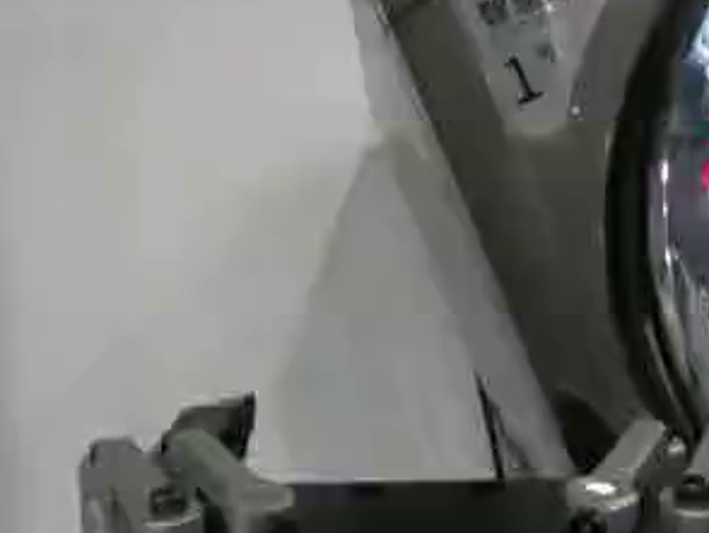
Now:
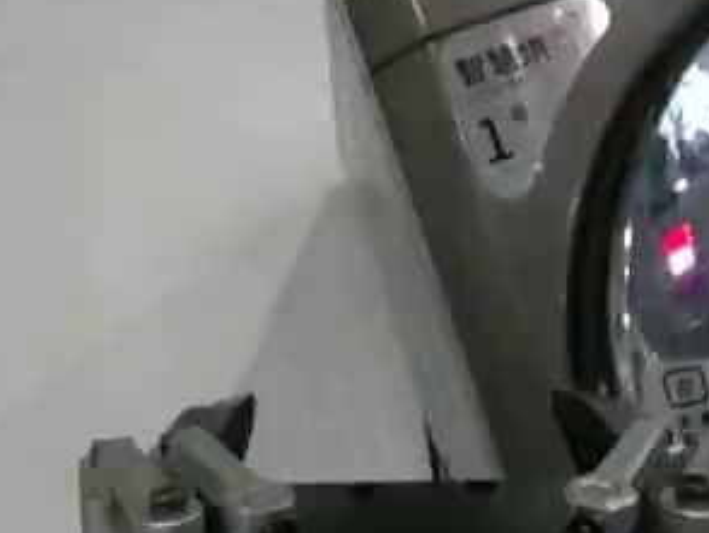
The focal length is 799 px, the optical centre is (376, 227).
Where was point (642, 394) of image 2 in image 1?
[689, 331]
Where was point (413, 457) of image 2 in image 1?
[466, 418]
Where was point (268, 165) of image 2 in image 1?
[303, 131]
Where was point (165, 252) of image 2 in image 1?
[206, 225]
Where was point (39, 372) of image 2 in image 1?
[94, 351]
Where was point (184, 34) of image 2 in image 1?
[210, 7]
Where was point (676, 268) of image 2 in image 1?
out of view
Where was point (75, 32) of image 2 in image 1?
[103, 13]
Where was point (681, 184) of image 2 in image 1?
out of view
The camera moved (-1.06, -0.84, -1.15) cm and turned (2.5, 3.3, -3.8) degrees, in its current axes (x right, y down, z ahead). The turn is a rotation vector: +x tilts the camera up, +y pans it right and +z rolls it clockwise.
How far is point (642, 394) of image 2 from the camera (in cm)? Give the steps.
Same point in image 1: (689, 331)
Lens distortion: small
Without the rotation = (689, 331) rotated by (-2.5, -3.3, 3.8) degrees = (631, 383)
Shift in x = 631 - 642 = -11 px
Pixels from centre = 631 - 376 = 255 px
Depth = (focal length * move right - pixels from centre * move ahead) / shift = (799 * (-1.06) - 255 * (-1.15)) / (-11) = (-846.94 - (-293.25)) / (-11) = -553.69 / (-11) = 50.3 cm
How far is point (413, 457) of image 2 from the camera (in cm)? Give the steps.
Same point in image 1: (466, 418)
Lens distortion: small
Without the rotation = (466, 418) rotated by (-2.5, -3.3, 3.8) degrees = (406, 458)
Shift in x = 406 - 413 = -7 px, too small to triangulate
Depth ≈ 128.4 cm
